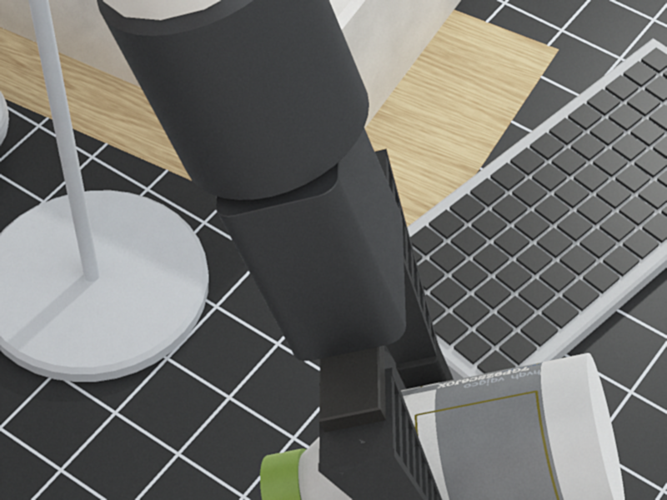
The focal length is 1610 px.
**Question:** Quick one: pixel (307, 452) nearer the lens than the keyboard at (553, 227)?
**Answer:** Yes.

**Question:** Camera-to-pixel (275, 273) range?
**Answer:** Looks like 0.431 m.

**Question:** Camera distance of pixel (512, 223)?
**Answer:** Pixel (512, 223) sits about 1.020 m away.

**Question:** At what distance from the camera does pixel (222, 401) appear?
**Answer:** It's 0.955 m away.

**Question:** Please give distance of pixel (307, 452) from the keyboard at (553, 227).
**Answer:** About 0.501 m.

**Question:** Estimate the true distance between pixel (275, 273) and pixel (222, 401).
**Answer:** My estimate is 0.533 m.

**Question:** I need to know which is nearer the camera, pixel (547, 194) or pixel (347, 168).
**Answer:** I'd say pixel (347, 168).

